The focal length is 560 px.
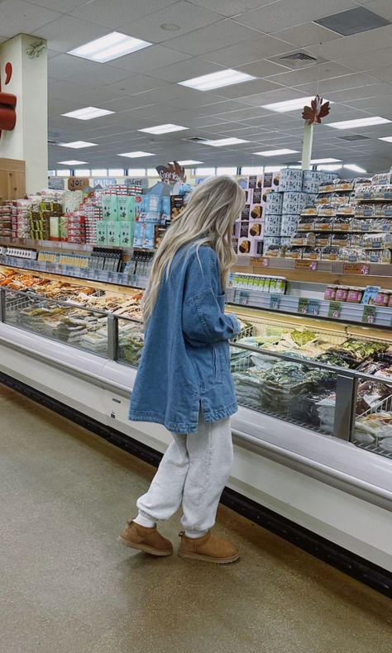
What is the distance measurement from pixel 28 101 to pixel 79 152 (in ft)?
34.0

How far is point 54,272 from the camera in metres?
5.03

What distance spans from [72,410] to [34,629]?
219 centimetres

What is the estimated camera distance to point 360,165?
16703 mm

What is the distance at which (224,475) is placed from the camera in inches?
95.4

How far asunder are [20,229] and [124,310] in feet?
7.74

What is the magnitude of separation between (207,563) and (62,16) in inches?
240

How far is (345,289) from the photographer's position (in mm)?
2758

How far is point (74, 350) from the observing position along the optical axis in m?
3.89

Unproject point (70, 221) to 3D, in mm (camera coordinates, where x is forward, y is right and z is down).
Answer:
(4770, -1075, -905)

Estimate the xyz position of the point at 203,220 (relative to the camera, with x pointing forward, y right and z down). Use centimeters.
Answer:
(226, 3, -43)

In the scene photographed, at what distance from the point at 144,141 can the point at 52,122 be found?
269 cm

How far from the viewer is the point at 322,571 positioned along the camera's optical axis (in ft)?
8.13

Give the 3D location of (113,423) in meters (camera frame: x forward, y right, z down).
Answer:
(3.60, -0.53, 0.63)

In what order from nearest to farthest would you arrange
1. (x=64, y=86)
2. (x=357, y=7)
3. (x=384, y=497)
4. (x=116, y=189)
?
(x=384, y=497)
(x=116, y=189)
(x=357, y=7)
(x=64, y=86)

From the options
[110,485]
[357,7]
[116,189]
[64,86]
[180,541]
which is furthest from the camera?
[64,86]

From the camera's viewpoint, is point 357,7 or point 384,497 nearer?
point 384,497

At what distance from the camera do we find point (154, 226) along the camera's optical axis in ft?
12.7

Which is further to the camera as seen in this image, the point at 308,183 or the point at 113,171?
the point at 113,171

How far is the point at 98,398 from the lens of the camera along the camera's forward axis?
3.65 metres

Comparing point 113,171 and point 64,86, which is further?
point 113,171

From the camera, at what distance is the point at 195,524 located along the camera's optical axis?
243 cm

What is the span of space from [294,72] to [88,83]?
3348 millimetres
